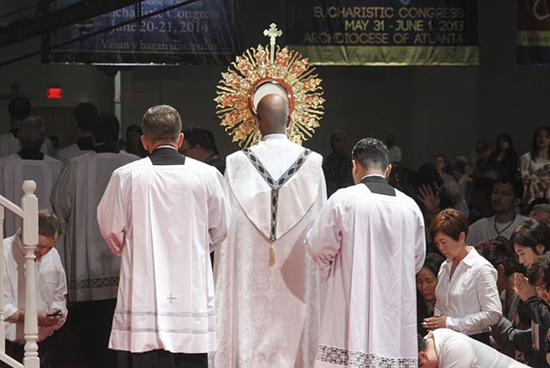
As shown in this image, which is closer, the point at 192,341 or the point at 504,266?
the point at 192,341

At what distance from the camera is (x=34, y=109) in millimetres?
28904

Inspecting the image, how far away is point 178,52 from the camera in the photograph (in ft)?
62.8

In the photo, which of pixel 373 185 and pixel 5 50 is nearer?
pixel 373 185

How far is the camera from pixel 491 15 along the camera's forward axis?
28.8m

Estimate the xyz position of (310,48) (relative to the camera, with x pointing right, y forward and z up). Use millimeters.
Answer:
(396, 20164, 1502)

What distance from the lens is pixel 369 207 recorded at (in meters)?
10.0

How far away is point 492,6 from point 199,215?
19530 mm

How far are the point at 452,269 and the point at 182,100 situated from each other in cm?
1619

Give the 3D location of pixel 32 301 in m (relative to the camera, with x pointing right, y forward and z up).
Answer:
(-1.26, 9.36, -0.61)

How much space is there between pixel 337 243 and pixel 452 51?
34.9ft

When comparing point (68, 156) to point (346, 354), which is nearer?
point (346, 354)

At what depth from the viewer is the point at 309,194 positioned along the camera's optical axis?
1089 centimetres

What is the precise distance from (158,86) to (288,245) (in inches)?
641

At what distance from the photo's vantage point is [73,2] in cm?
1943

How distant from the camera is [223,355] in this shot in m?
10.8

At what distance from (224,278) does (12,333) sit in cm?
130

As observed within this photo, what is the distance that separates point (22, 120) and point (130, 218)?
212 inches

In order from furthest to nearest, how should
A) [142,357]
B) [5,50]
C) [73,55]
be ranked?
1. [5,50]
2. [73,55]
3. [142,357]

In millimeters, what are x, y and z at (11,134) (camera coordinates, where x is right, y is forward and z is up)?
(-2217, 15238, 416)

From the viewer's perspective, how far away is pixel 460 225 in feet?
36.6

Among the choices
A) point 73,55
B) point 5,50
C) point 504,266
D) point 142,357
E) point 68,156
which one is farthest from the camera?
point 5,50

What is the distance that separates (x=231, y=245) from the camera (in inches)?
428
